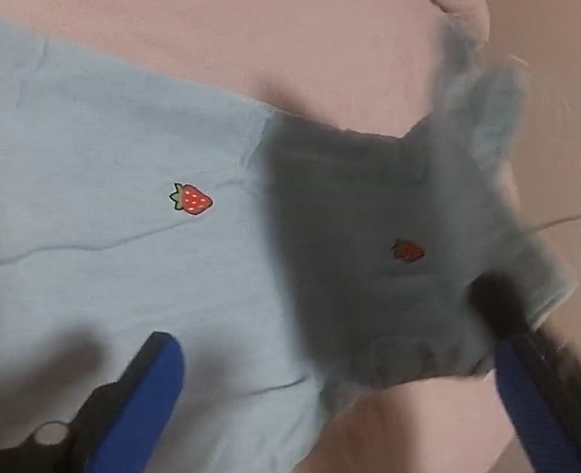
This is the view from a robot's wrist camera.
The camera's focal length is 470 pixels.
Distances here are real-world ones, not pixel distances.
- point (469, 409) → point (164, 313) length: 33.8 cm
- point (371, 40) → point (137, 199) length: 32.4 cm
- point (131, 57) → point (570, 141) length: 110.6 cm
- more distant of point (469, 409) / point (202, 307): Point (469, 409)
